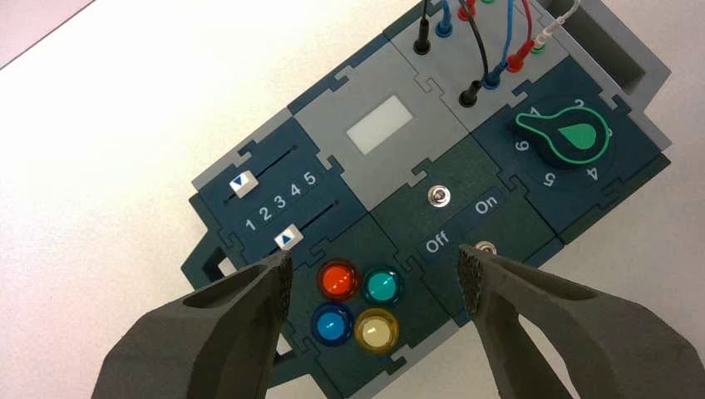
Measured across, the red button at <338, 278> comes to 3.0 cm.
